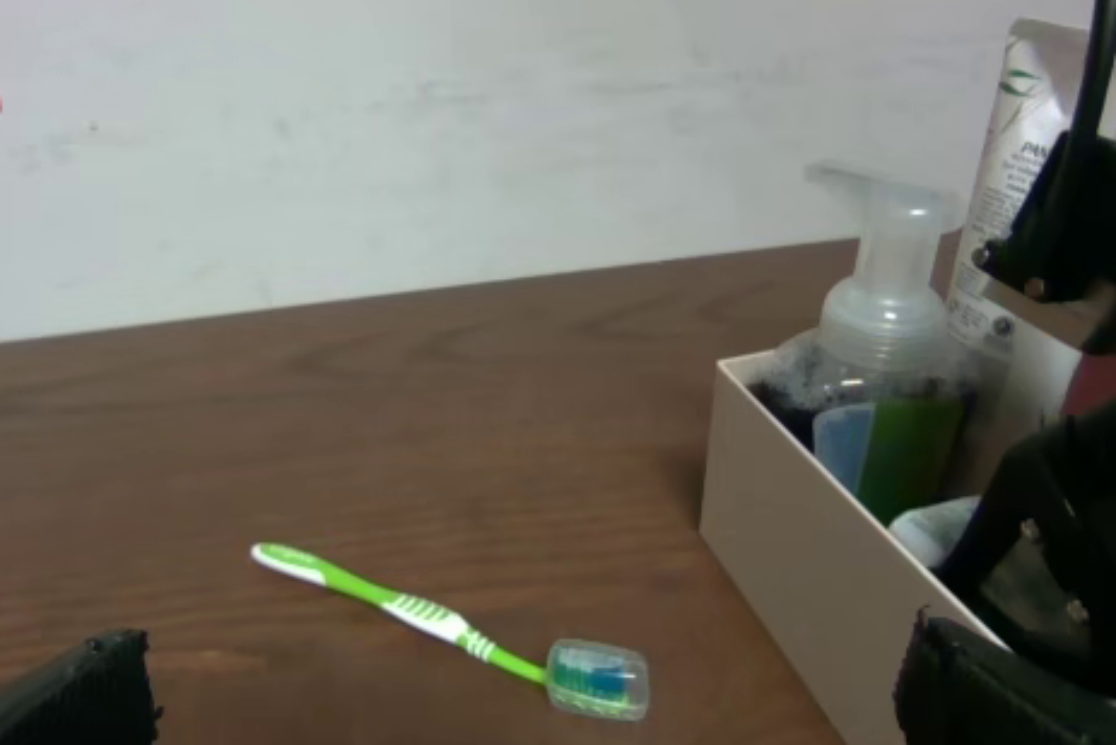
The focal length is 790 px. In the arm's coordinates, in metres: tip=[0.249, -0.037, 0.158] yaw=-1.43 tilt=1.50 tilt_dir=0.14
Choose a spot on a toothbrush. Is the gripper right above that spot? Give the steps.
Toothbrush: at (591, 676)
Going straight down, the gripper lands: below the picture
Offset right in the picture ≈ 0.026 m
Offset up in the picture ≈ 0.122 m
Picture right, in the arm's axes = (cos(yaw), sin(yaw)) = (cos(-1.43), sin(-1.43)) = (0.140, -0.990)
Picture up, in the arm's axes = (-sin(yaw), cos(yaw)) = (0.990, 0.140)
Move = offset right * picture right + offset up * picture up = 0.026 * (0.140, -0.990) + 0.122 * (0.990, 0.140) = (0.124, -0.009) m
New position = tip + move = (0.249, -0.037) + (0.124, -0.009) = (0.373, -0.046) m
Distance to move = sqrt(0.124^2 + (-0.009)^2) = 0.124 m
Lined up (within 0.02 m)? 0.124 >= 0.02, so no
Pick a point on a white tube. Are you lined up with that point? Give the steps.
White tube: at (1025, 360)
Going straight down, the gripper lands: below the picture
Offset right in the picture ≈ 0.192 m
Offset up in the picture ≈ 0.190 m
Picture right, in the arm's axes = (cos(yaw), sin(yaw)) = (cos(-1.43), sin(-1.43)) = (0.140, -0.990)
Picture up, in the arm's axes = (-sin(yaw), cos(yaw)) = (0.990, 0.140)
Move = offset right * picture right + offset up * picture up = 0.192 * (0.140, -0.990) + 0.190 * (0.990, 0.140) = (0.215, -0.163) m
New position = tip + move = (0.249, -0.037) + (0.215, -0.163) = (0.464, -0.200) m
Distance to move = sqrt(0.215^2 + (-0.163)^2) = 0.270 m
Lined up (within 0.02 m)? 0.270 >= 0.02, so no
